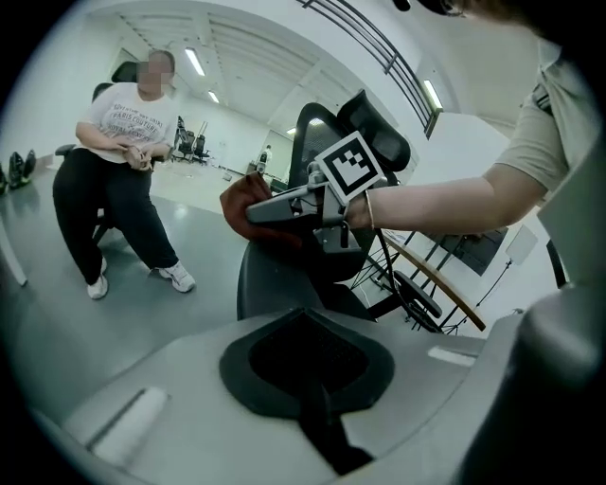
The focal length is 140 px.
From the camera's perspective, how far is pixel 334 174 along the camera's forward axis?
0.15m

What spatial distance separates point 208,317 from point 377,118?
1.16m

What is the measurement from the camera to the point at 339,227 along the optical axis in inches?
8.15

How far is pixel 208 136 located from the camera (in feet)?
14.21

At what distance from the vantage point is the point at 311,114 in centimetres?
31.8

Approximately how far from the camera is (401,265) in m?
2.14

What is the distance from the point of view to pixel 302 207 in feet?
0.60

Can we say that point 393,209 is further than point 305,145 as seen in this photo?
No

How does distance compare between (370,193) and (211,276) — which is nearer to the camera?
(370,193)

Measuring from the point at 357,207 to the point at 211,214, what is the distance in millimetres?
1785

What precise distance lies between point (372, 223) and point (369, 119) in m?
0.41

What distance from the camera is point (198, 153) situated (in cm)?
435.5

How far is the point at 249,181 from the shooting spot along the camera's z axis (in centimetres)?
19.7

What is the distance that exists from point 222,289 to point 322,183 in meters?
0.94

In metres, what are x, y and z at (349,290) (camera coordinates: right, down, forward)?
(0.226, 0.250, 0.649)

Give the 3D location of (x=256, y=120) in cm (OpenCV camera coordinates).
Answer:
(-187.9, -472.6, 457.9)

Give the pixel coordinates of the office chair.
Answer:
(274, 285)
